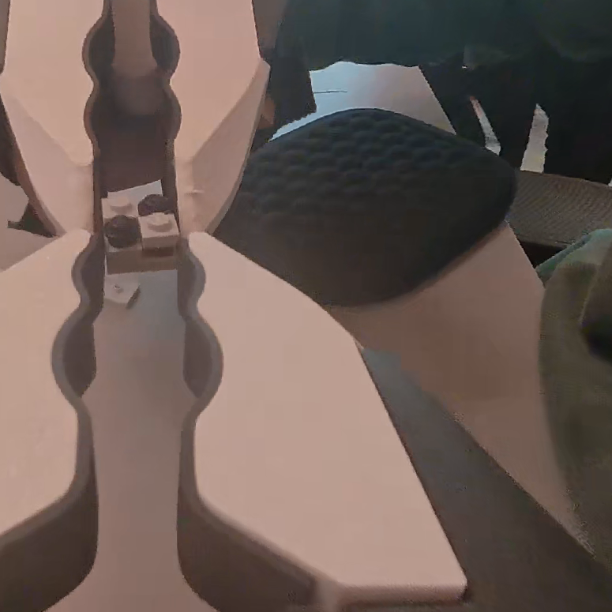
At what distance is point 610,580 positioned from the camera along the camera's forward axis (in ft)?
0.248

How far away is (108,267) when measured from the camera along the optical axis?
13.4 cm

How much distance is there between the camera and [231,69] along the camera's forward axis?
0.521 feet

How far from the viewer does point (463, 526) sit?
7.7 centimetres

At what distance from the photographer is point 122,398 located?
24.8 cm

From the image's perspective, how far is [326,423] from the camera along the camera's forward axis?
0.281ft
